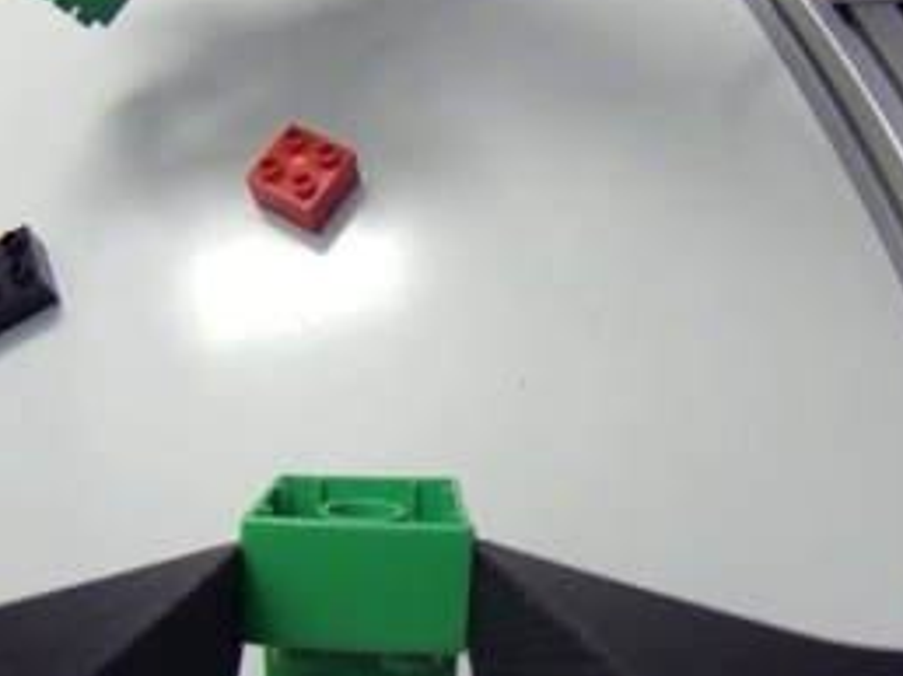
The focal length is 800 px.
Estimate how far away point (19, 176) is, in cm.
34.7
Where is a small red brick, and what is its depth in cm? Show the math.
Position in the image: (302, 180)
Edge pixels: (265, 158), (343, 197)
Span in the image = √((343 - 265)² + (197 - 158)²) = 87 px
Real span ≈ 3.4 cm
Depth = focal length · real span / span in the image = 800 · 3.4 / 87 = 31.3 cm
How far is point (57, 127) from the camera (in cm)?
35.6
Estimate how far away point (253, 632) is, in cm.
10.7
